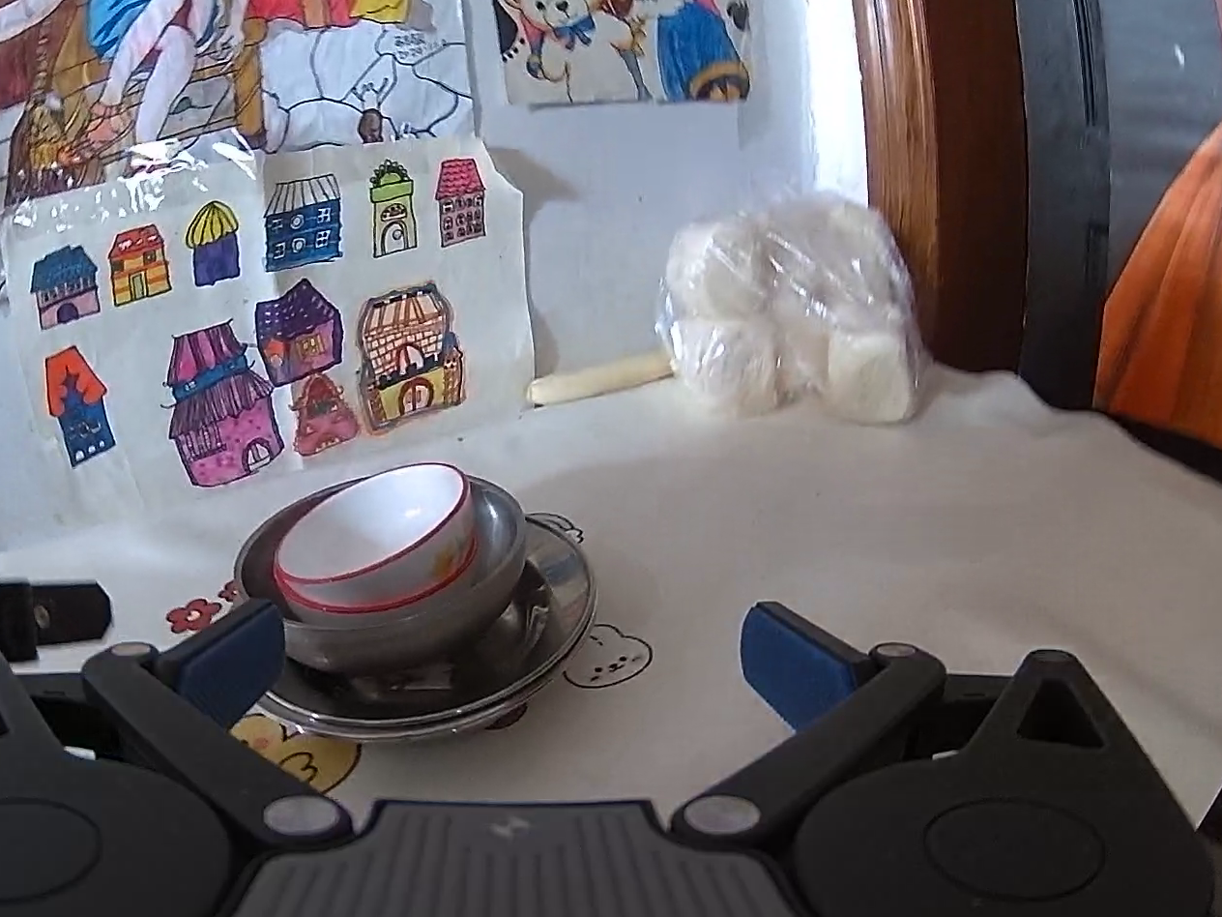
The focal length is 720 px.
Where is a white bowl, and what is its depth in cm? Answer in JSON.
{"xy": [393, 537], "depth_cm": 28.4}
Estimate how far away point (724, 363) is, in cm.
50.4
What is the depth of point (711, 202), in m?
0.602
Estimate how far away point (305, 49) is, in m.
0.421
